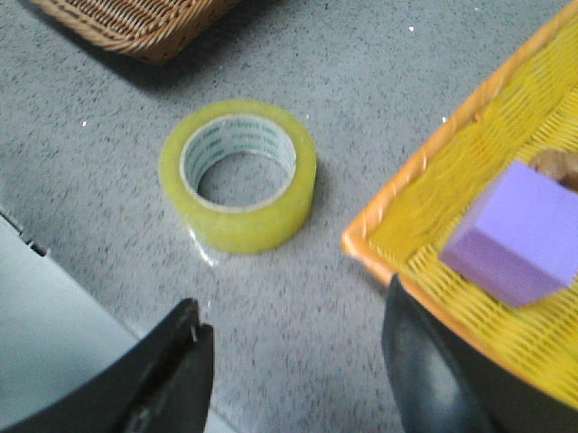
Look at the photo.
Operator: Sliding the tape away from the purple block at column 512, row 245? Push it left or right, as the camera sees it?
Robot: left
Operator: Which side of centre, right or left, is the only one the purple block at column 512, row 245 is absent from?
Robot: left
Operator: Suppose you stand behind the camera facing the same way. Which shoulder, left or right, is the brown basket at column 149, row 31 closer to?
Robot: left
